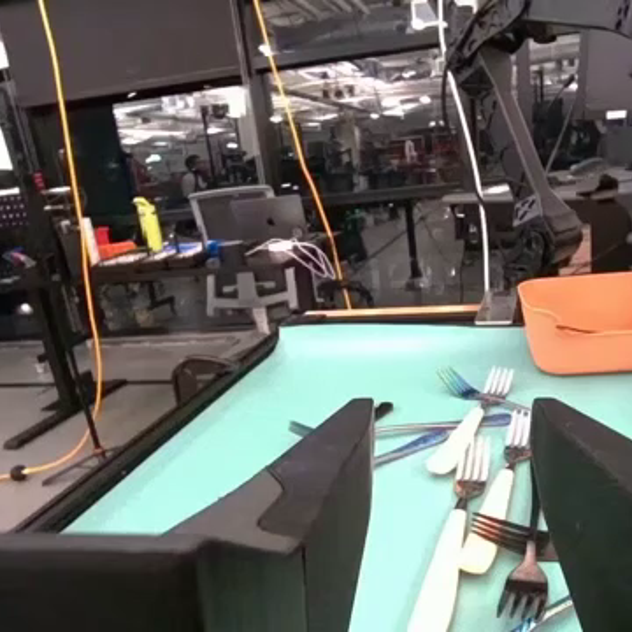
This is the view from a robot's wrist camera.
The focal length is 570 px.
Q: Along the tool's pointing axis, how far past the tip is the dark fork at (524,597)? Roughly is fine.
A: Still 15 cm.
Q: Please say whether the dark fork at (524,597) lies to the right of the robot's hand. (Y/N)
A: Y
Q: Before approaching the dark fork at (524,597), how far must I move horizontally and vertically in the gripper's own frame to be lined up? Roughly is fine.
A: Move the gripper 6 cm right and 20 cm down.
